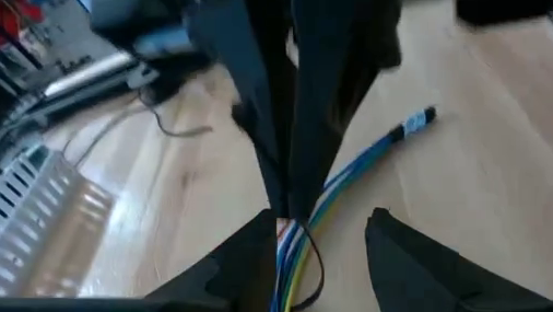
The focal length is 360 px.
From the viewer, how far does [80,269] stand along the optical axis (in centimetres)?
30.4

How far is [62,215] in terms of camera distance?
0.376m

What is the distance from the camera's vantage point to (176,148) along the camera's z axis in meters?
0.371

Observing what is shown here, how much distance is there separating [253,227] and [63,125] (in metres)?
0.571

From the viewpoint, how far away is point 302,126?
0.374 feet

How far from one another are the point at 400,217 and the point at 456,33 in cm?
18.8

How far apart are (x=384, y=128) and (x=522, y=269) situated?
0.131 m

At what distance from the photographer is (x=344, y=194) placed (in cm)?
23.8

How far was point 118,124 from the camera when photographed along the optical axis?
473 mm

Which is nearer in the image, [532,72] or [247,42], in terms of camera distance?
[247,42]

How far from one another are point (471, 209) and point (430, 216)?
22 mm

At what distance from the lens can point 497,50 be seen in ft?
0.875

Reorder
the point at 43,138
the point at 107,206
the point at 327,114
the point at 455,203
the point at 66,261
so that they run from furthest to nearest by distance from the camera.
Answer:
the point at 43,138
the point at 107,206
the point at 66,261
the point at 455,203
the point at 327,114

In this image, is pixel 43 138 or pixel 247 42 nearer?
pixel 247 42

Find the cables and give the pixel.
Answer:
(301, 255)

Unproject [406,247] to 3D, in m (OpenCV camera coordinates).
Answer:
(0.029, 0.020, 0.077)

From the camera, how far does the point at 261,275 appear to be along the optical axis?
0.077 m

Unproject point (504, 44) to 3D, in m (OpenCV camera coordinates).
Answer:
(0.176, -0.086, 0.268)
